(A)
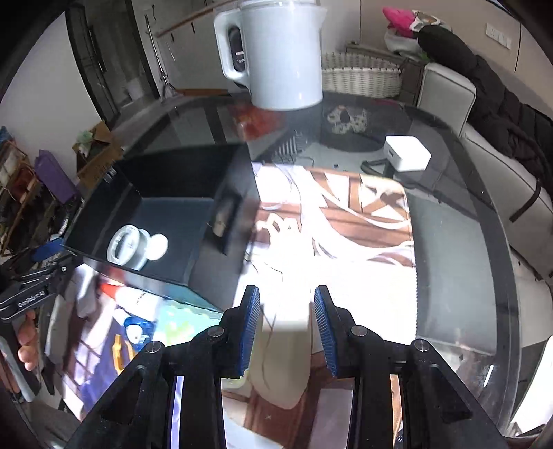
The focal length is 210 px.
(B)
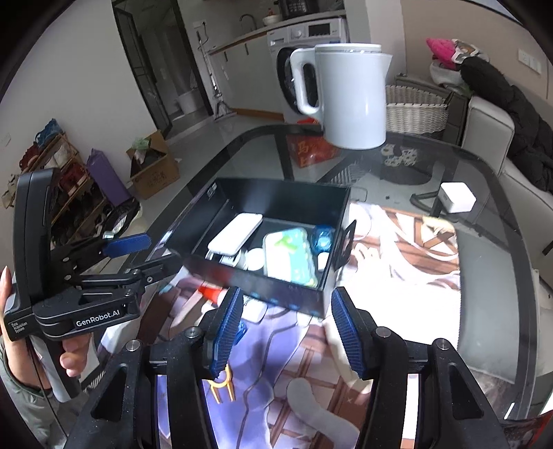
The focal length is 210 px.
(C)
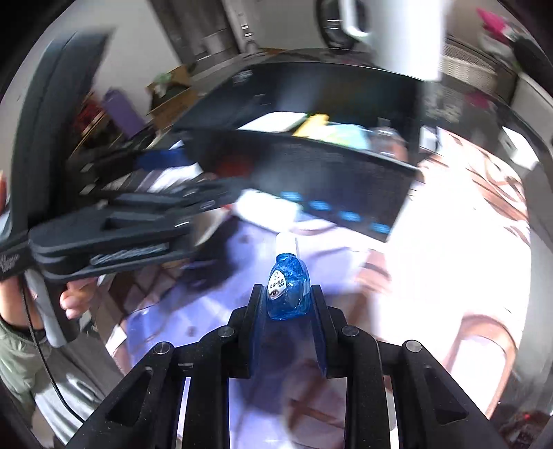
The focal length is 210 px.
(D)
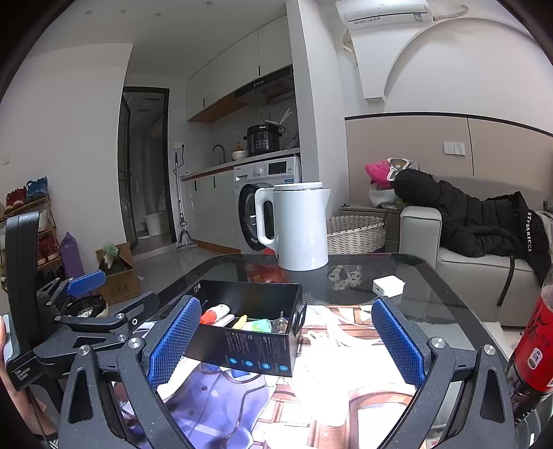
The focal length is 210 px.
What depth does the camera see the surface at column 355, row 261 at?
57 cm
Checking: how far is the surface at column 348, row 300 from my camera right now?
38 cm
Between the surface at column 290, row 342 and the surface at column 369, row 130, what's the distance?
168 cm
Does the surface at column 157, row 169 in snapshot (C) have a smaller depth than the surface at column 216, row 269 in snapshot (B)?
yep
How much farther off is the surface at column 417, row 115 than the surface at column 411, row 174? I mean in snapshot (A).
10 cm
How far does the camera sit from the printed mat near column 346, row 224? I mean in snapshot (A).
19 cm
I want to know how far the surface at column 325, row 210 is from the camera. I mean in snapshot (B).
24 cm
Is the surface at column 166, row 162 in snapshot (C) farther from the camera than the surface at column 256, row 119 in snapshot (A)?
nope
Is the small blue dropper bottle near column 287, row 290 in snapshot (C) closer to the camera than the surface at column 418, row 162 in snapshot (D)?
yep
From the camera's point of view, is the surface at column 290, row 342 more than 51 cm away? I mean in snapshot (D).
nope
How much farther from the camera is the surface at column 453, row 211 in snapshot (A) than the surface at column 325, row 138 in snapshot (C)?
3 cm
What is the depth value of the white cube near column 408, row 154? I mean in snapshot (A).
21 cm
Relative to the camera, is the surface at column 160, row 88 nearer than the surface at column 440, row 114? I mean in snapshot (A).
nope
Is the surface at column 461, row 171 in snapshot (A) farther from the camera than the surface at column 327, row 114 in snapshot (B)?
nope
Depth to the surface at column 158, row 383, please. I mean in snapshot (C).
5 cm
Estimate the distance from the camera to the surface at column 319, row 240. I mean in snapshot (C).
15 cm
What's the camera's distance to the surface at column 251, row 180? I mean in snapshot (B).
25 cm
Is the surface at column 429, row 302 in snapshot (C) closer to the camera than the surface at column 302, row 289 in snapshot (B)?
yep
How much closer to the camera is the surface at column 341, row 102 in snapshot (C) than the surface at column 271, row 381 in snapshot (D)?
4 cm
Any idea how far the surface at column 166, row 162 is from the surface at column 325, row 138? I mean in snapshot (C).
13 cm
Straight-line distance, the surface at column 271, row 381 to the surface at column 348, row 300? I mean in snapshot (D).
22 cm
